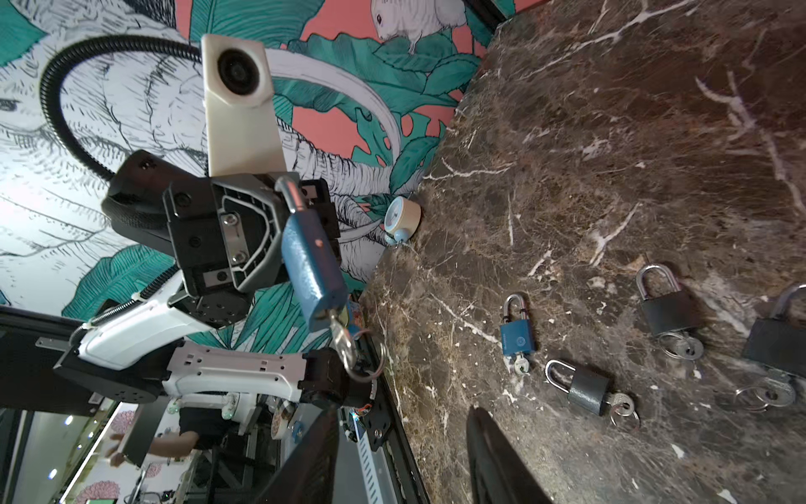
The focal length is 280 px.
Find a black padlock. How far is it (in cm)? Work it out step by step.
Pixel: (670, 310)
Opposite edges: (649, 264), (678, 330)
Apparent size = √((678 − 649)² + (330 − 264)²) = 72 px
Actual size ≈ 5.8 cm
Depth = focal length × actual size / apparent size = 280 × 5.8 / 72 = 22.6 cm
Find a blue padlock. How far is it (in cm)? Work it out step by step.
Pixel: (516, 329)
Opposite edges: (501, 337), (531, 330)
Apparent size = √((531 − 501)² + (337 − 330)²) = 31 px
Actual size ≈ 3.5 cm
Depth = focal length × actual size / apparent size = 280 × 3.5 / 31 = 31.6 cm
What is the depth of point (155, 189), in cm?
21.7
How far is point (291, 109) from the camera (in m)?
0.61
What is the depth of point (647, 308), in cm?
23.9
